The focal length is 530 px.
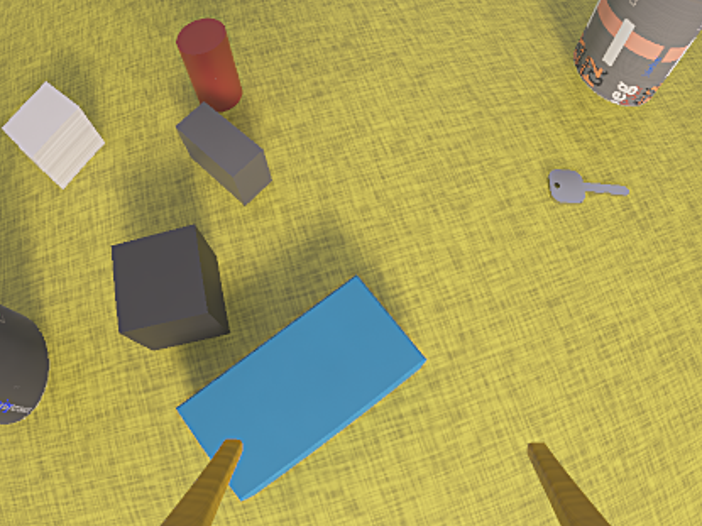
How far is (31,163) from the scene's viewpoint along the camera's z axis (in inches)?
12.14

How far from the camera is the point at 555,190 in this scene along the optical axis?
0.293m

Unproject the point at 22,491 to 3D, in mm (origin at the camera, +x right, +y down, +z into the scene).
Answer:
(-187, 128, 238)

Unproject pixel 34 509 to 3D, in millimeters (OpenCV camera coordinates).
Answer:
(-178, 137, 235)

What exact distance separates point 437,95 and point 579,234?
12.4cm

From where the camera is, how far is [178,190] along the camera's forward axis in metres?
0.299

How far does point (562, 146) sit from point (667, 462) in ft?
0.662

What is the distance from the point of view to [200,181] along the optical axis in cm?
30.0

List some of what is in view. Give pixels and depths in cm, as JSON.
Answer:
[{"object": "cylinder", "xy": [210, 63], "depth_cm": 27.4}, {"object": "key", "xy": [577, 188], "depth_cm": 29.4}, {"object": "cube", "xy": [168, 290], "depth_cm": 23.2}, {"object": "block", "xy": [303, 386], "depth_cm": 22.9}]

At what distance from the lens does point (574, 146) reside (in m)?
0.308

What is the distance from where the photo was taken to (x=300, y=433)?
0.728 ft

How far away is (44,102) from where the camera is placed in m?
0.276

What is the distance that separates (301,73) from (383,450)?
0.235 meters

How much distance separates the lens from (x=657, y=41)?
0.253 metres
